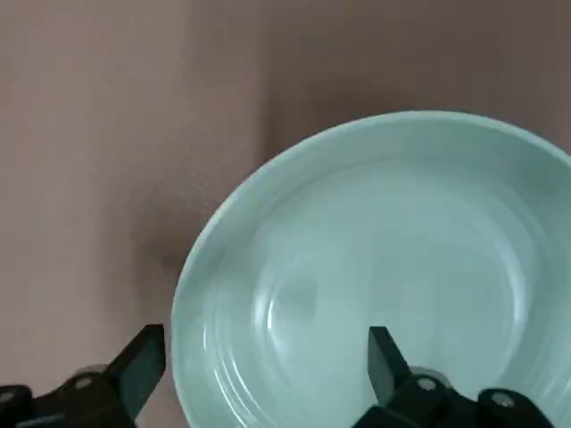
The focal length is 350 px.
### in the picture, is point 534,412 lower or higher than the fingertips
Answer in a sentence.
In the picture, point 534,412 appears lower than the fingertips.

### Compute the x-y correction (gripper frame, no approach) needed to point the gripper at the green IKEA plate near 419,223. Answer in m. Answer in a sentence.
To center the green IKEA plate near 419,223 on the tool axis, the gripper moves 0.070m right and 0.048m up.

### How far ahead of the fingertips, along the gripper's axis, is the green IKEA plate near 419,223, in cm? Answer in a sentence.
The axial distance from the jaws to the green IKEA plate near 419,223 is 1.3cm.

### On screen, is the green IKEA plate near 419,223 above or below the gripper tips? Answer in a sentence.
The green IKEA plate near 419,223 appears above the gripper tips in the picture.

